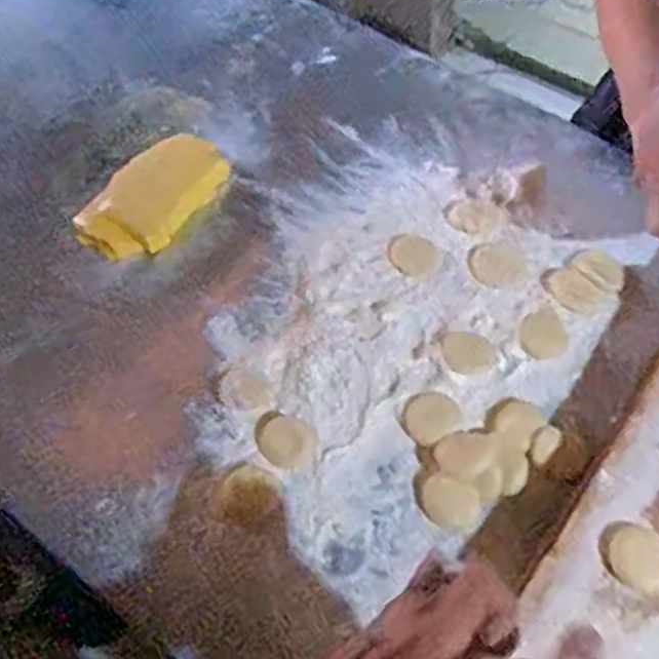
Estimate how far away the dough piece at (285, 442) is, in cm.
59.8
